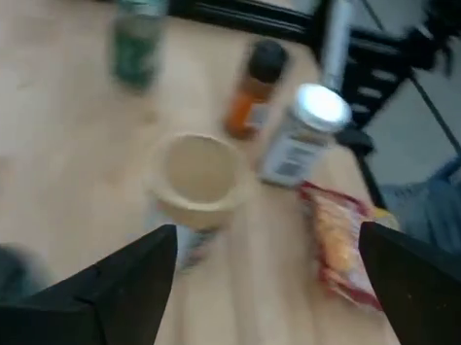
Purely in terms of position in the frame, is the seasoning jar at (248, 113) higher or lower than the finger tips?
higher
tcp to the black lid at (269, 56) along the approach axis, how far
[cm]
around 21.8 cm
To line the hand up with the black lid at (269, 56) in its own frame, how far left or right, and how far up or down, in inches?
right 0.8 in, up 2.4 in
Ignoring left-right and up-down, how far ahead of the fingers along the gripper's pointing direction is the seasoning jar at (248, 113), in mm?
around 237 mm
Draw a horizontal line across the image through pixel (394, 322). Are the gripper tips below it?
no
